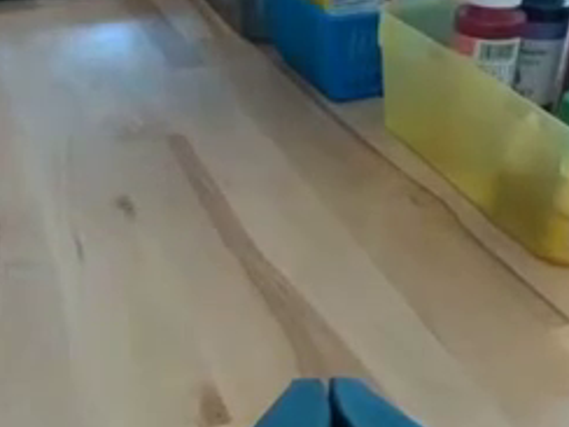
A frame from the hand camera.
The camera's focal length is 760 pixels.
distance the surface at x=346, y=353 and the surface at x=255, y=19
(Unit: cm) -> 34.0 centimetres.
distance the surface at x=5, y=85 and the surface at x=399, y=29
(Unit: cm) -> 26.1 centimetres.
distance the surface at x=336, y=73 and the surface at x=101, y=344
(Unit: cm) -> 25.1 centimetres.
I'd like the distance from the camera to the surface at x=31, y=15. (Unit: cm) -> 62.5 centimetres.
